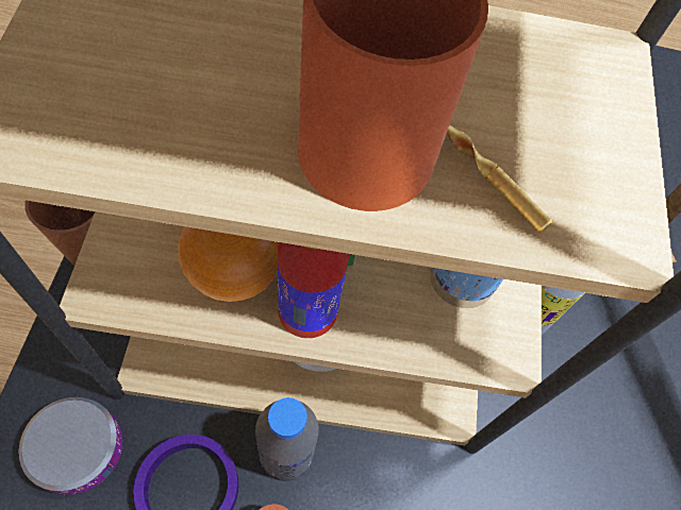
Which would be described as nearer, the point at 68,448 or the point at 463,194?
the point at 463,194

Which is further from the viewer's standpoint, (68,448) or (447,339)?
(68,448)

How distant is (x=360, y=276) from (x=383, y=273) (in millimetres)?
19

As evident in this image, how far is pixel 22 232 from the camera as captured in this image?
57.99 inches

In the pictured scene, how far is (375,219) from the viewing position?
32.5 cm

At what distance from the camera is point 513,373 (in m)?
0.49

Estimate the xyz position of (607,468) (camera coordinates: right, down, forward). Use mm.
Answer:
(279, 223, 671)

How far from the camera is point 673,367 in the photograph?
2.391 ft

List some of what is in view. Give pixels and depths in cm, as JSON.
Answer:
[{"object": "can", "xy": [70, 445], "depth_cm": 61.0}, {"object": "bottle", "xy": [309, 288], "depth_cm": 41.3}]

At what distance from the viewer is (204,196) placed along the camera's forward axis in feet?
1.06

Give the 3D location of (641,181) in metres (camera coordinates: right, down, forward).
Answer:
(0.164, -0.040, 0.349)

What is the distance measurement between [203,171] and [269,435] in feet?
0.91

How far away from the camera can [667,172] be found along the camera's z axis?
0.85 m

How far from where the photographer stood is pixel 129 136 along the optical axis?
1.101 feet

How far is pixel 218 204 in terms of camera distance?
0.32m

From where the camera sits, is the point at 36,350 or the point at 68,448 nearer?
the point at 68,448

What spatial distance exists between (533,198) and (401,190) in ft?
0.25

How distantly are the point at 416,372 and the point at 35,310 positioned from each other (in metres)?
0.27
